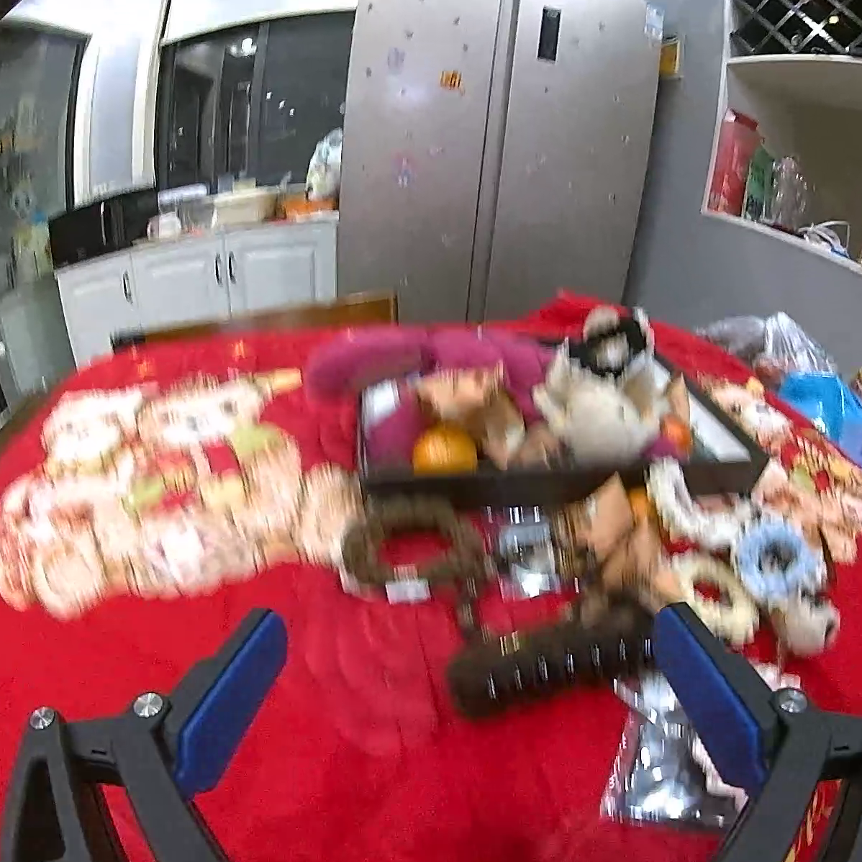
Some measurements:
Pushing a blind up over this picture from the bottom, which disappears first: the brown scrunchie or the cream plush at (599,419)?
The brown scrunchie
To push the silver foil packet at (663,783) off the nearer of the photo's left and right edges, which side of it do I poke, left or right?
Left
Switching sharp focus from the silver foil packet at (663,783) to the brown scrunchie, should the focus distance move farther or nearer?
Farther
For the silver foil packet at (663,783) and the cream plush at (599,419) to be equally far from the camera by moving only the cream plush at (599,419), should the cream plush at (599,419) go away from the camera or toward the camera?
Toward the camera
